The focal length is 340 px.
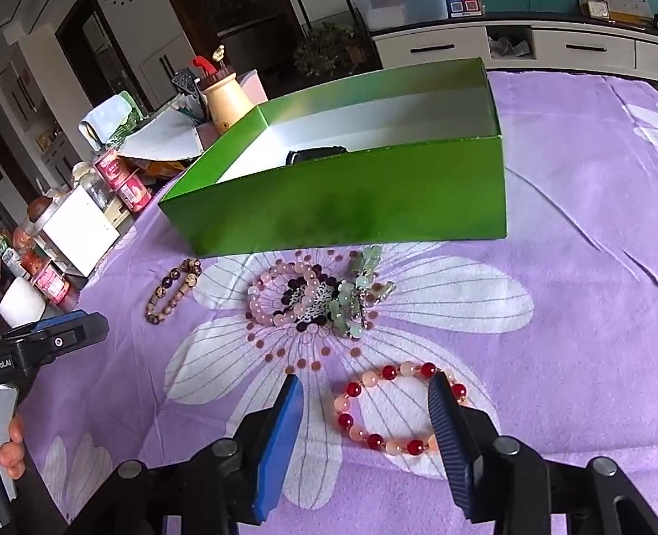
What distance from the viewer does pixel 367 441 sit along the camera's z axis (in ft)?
0.476

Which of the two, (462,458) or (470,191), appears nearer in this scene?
(462,458)

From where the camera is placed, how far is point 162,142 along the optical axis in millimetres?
529

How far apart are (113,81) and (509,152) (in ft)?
13.975

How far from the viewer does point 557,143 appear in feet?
0.829

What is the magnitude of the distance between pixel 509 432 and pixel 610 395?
0.054 m

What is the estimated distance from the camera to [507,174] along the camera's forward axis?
0.245 metres

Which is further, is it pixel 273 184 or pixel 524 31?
pixel 524 31

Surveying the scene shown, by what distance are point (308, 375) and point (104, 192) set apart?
0.634 meters

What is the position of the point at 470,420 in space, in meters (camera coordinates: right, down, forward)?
(0.039, 0.042, 0.082)

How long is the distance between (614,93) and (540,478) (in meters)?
0.507

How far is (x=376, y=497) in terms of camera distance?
0.124 m

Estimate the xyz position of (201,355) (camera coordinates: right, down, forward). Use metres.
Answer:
(-0.093, 0.061, 0.229)

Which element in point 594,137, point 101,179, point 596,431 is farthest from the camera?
point 101,179

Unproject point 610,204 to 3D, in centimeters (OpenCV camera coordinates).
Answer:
(20.1, -5.2, 18.2)

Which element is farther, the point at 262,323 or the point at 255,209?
the point at 255,209

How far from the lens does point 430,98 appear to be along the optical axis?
1.069 ft

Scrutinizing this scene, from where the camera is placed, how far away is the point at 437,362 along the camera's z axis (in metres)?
0.161

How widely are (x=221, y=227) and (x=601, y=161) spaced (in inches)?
13.08

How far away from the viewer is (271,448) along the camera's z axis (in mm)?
79

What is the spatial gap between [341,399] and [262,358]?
0.066 m

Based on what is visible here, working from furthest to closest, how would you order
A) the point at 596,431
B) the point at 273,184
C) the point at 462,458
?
the point at 273,184, the point at 596,431, the point at 462,458

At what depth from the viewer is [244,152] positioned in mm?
380
